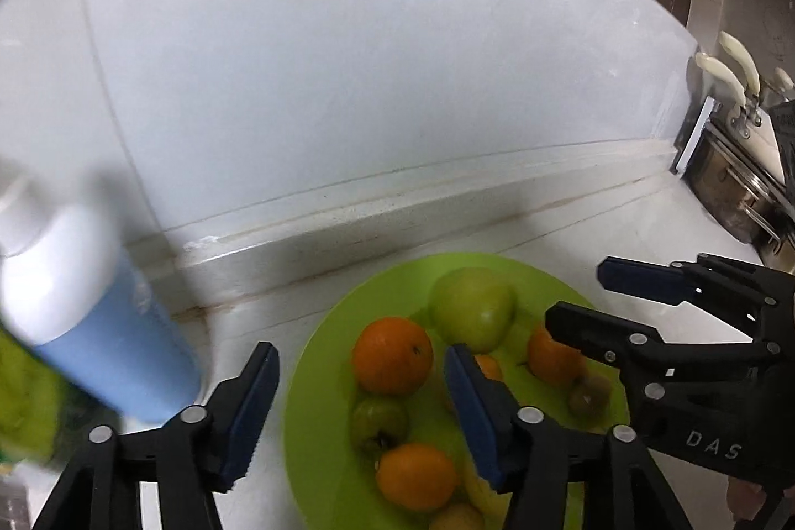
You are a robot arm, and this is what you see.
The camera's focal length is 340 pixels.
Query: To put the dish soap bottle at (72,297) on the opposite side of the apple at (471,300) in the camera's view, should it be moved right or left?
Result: right
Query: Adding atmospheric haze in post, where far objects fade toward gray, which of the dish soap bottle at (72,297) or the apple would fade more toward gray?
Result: the apple
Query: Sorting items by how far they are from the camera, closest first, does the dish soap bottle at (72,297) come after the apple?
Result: no
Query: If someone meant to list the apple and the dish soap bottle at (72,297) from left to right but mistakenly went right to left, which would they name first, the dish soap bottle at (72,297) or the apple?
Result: the apple
